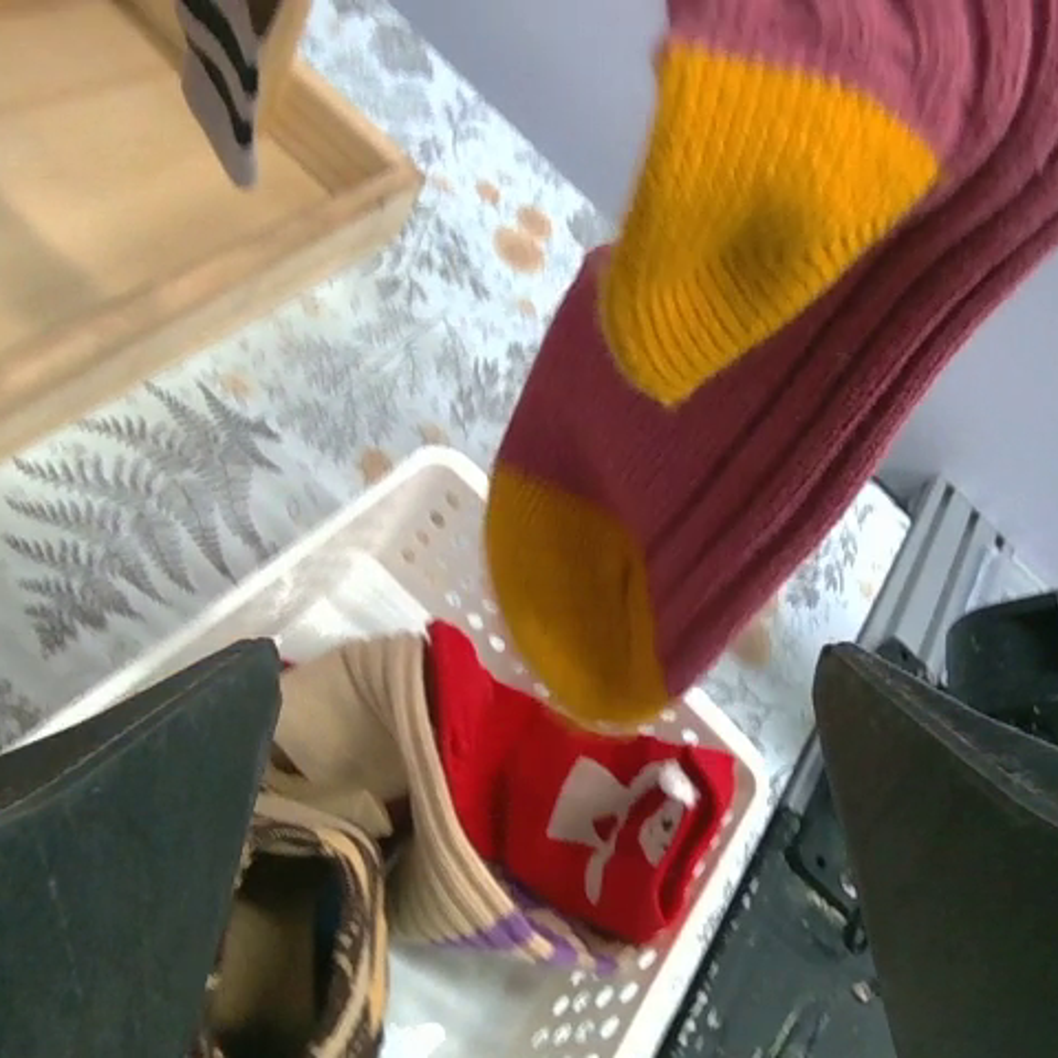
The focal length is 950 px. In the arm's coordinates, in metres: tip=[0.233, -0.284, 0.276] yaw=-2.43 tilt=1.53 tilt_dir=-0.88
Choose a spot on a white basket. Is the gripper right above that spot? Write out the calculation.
White basket: at (384, 571)
Where the gripper would land: (191, 991)
Offset right in the image ≈ 0.045 m
Offset up in the image ≈ 0.192 m
Image right, in the arm's axes = (cos(yaw), sin(yaw)) = (cos(-2.43), sin(-2.43)) = (-0.757, -0.653)
Image up, in the arm's axes = (-sin(yaw), cos(yaw)) = (0.653, -0.757)
Move = offset right × image right + offset up × image up = 0.045 × (-0.757, -0.653) + 0.192 × (0.653, -0.757) = (0.091, -0.175) m
Target = tip + move = (0.233, -0.284) + (0.091, -0.175) = (0.324, -0.459) m
Length of the move = √(0.091² + (-0.175)²) = 0.197 m
Lined up (within 0.02 m)? 0.197 ≥ 0.02, so no
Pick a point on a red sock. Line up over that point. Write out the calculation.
Red sock: at (594, 810)
Where the gripper would land: (191, 991)
Offset right in the image ≈ 0.137 m
Offset up in the image ≈ 0.076 m
Image right, in the arm's axes = (cos(yaw), sin(yaw)) = (cos(-2.43), sin(-2.43)) = (-0.757, -0.653)
Image up, in the arm's axes = (-sin(yaw), cos(yaw)) = (0.653, -0.757)
Move = offset right × image right + offset up × image up = 0.137 × (-0.757, -0.653) + 0.076 × (0.653, -0.757) = (-0.054, -0.147) m
Target = tip + move = (0.233, -0.284) + (-0.054, -0.147) = (0.179, -0.431) m
Length of the move = √((-0.054)² + (-0.147)²) = 0.157 m
Lined up before the move (within 0.02 m)? 0.157 ≥ 0.02, so no
